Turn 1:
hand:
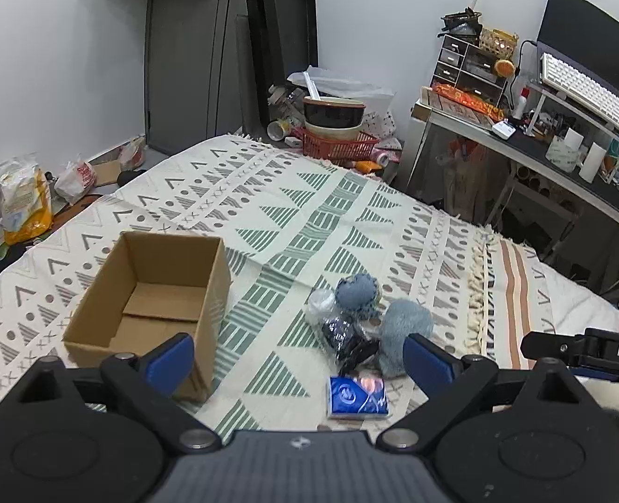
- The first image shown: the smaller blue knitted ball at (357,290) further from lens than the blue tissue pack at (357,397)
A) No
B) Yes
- B) Yes
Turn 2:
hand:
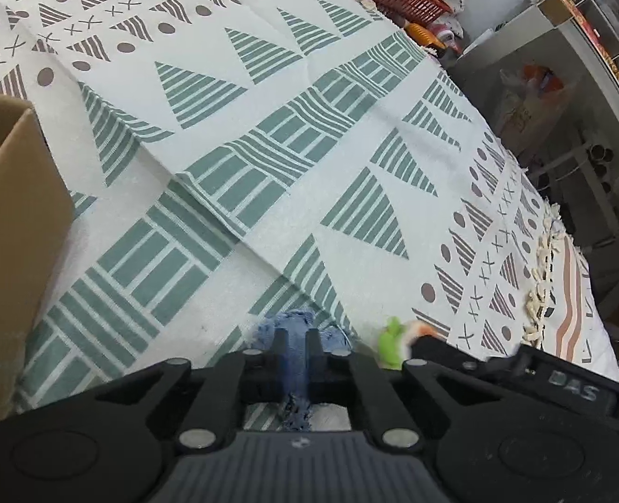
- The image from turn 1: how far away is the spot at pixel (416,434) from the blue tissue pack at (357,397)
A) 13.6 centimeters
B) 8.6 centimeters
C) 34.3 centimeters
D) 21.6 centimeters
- C) 34.3 centimeters
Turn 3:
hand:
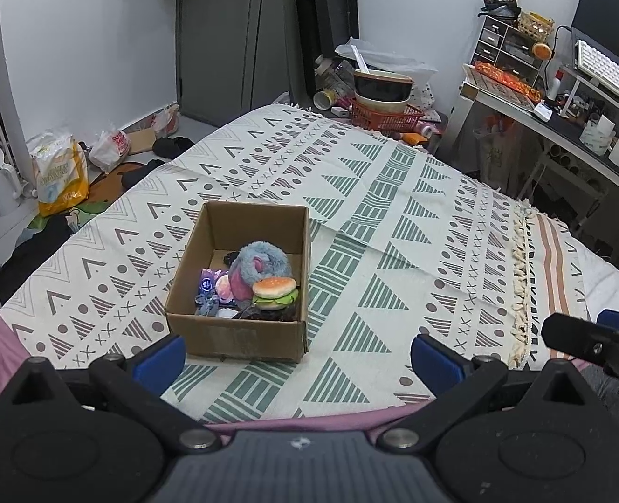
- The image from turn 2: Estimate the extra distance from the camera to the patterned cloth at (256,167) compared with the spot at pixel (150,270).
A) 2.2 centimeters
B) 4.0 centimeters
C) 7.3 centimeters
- B) 4.0 centimeters
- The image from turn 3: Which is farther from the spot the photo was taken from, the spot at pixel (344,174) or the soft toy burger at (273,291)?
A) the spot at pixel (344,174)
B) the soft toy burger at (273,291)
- A) the spot at pixel (344,174)
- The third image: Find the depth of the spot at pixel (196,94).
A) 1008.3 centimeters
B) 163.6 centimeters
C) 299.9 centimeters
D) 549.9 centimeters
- B) 163.6 centimeters
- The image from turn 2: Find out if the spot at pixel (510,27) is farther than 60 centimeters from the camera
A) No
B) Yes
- A) No
